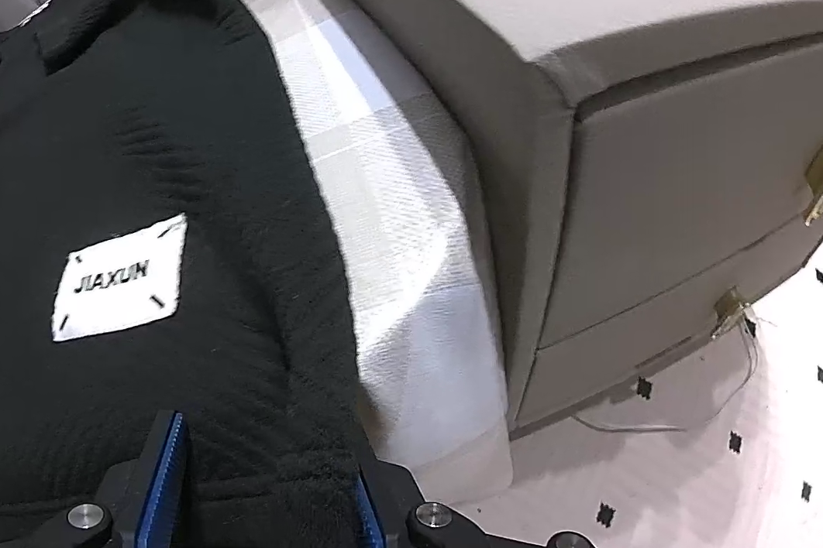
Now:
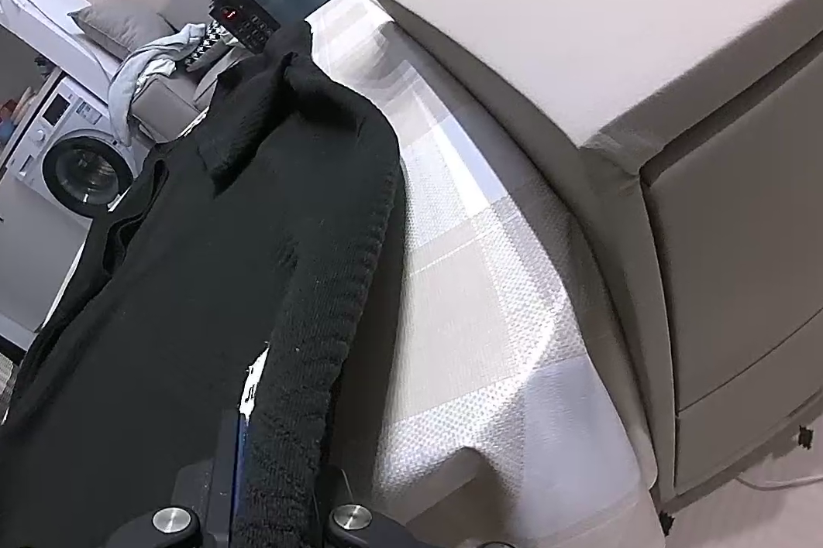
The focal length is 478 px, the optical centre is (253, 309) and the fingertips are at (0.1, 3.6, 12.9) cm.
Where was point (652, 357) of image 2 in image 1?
[529, 292]
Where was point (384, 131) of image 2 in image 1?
[250, 27]
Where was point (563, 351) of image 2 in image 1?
[456, 277]
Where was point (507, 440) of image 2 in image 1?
[389, 369]
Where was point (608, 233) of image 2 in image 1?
[521, 159]
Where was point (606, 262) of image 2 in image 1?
[505, 188]
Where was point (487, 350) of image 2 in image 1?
[369, 267]
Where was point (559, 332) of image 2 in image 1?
[453, 256]
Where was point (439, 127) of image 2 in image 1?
[317, 28]
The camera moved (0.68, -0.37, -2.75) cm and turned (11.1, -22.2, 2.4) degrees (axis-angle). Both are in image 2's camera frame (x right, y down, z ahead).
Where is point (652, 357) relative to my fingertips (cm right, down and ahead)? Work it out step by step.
In image 1: (529, 292)
Lens distortion: too large to triangulate
Estimated depth ~ 13.9 cm
Right of the camera ~ 15.8 cm
Down from the camera ~ 1.9 cm
From the fingertips = (right, down, depth) - fingertips = (15.8, 1.9, 13.9) - (0.1, 3.6, 12.9) = (15.7, -1.7, 1.0) cm
Would closing now pinch that exact spot? no
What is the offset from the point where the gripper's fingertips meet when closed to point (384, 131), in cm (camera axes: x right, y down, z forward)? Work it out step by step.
In image 1: (250, 27)
Lens distortion: too large to triangulate
Estimated depth ~ 23.1 cm
Right of the camera ~ 6.9 cm
Down from the camera ~ -9.3 cm
From the fingertips = (right, down, depth) - fingertips = (6.9, -9.3, 23.1) - (0.1, 3.6, 12.9) = (6.8, -12.9, 10.2) cm
Would closing now pinch that exact spot? no
